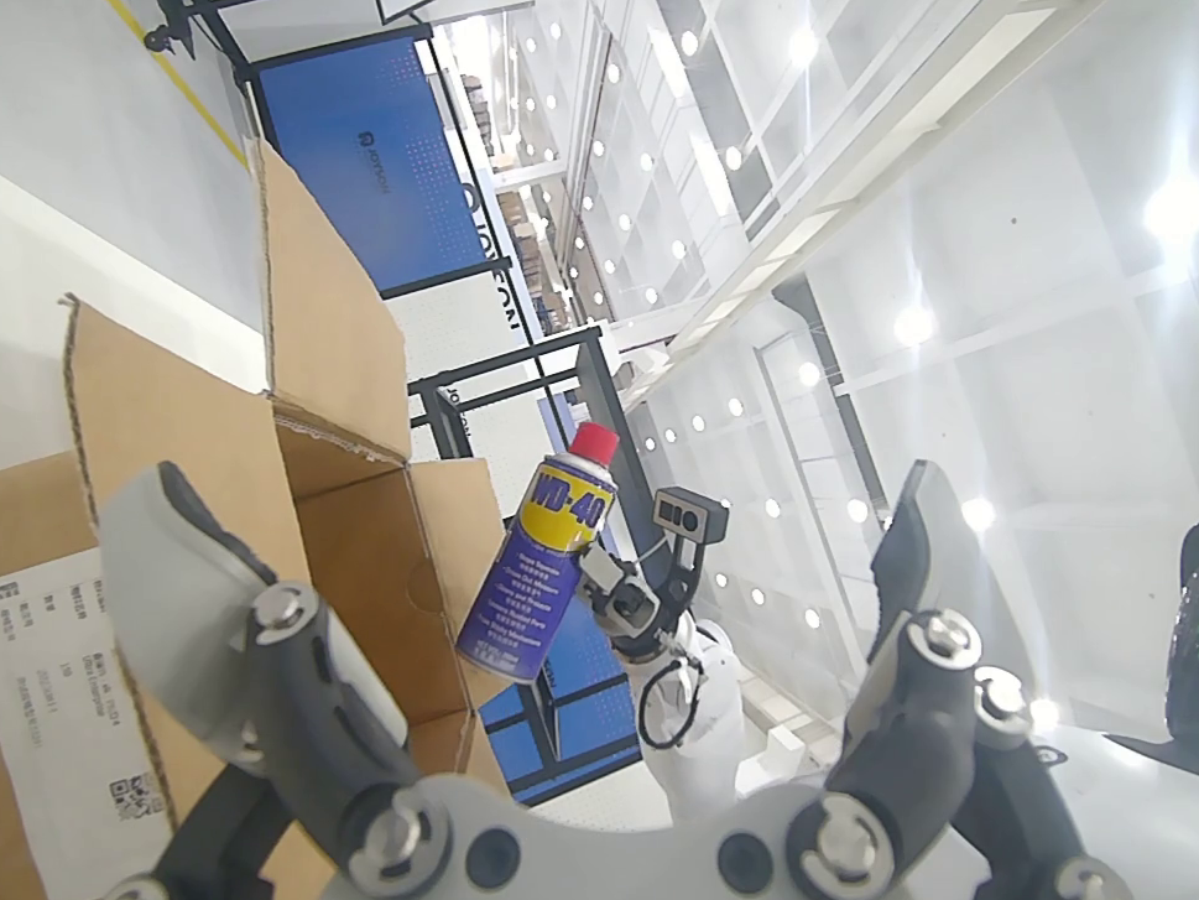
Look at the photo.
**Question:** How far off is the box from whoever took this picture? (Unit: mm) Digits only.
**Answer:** 203

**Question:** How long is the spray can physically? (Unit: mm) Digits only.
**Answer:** 200

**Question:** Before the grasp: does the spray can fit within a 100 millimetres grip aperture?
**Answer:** yes

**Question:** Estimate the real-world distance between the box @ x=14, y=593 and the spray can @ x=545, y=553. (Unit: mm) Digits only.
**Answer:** 286

